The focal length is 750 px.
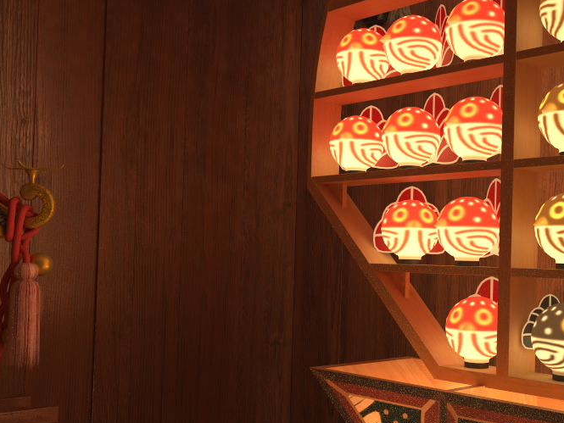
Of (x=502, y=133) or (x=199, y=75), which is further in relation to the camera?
(x=199, y=75)

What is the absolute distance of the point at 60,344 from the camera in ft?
7.71

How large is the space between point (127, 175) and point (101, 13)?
511 millimetres

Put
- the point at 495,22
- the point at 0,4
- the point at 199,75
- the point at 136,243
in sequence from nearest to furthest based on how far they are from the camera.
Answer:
1. the point at 495,22
2. the point at 0,4
3. the point at 136,243
4. the point at 199,75

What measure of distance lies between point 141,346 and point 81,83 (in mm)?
860

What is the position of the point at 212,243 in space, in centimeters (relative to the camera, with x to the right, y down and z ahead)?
(-24, 12, 271)

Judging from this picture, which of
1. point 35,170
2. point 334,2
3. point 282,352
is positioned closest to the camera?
point 35,170

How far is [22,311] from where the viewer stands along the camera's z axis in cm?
169

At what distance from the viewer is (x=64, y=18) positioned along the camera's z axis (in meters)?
2.39

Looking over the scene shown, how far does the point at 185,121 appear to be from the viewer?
2653mm

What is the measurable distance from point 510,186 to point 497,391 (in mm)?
431

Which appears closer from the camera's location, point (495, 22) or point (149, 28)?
point (495, 22)

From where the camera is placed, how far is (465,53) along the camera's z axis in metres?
1.62

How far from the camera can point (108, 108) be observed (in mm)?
2465

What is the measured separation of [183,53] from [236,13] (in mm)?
288

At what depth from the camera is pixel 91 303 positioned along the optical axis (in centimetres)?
242

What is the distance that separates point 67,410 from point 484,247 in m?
1.44

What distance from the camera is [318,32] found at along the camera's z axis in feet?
9.61

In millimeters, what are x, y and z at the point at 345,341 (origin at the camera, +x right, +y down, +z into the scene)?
(231, 472, 2703)

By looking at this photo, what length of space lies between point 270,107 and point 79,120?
2.51 feet

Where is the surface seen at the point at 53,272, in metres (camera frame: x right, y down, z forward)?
(-0.69, 0.19, 2.34)

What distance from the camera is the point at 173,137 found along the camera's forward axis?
2621 millimetres

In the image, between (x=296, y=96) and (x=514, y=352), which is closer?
(x=514, y=352)
